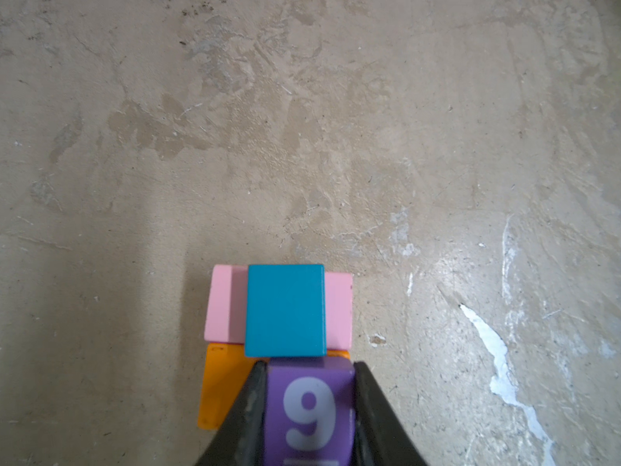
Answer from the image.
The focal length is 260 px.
Taking depth into account, the spot at pixel (437, 70) and the spot at pixel (266, 63) are 126 mm apart.
Measured point to point, the spot at pixel (253, 74) and the spot at pixel (27, 412) are 231 mm apart.
The distance between the camera and the spot at pixel (367, 316) comes out to 151 mm.
The image puts the spot at pixel (266, 63) at a depth of 192 mm.
